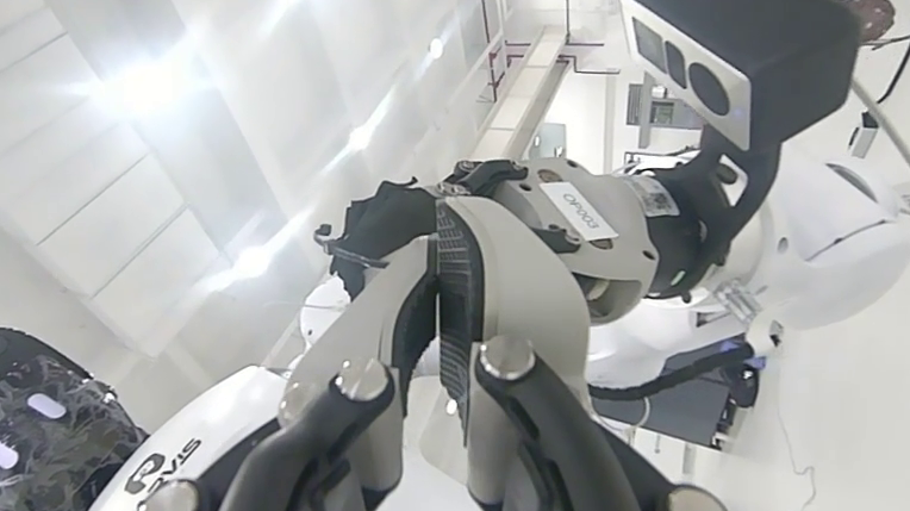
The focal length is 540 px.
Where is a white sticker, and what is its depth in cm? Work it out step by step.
Pixel: (584, 218)
Endpoints: (550, 182), (602, 239)
Size in pixels = sqrt((602 - 550)**2 + (239 - 182)**2) = 77 px
True size ~ 3.2 cm
Depth = focal length * true size / size in pixels = 540 * 3.2 / 77 = 22.4 cm
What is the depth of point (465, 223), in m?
0.11
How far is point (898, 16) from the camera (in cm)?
272.3
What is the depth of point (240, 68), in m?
3.68
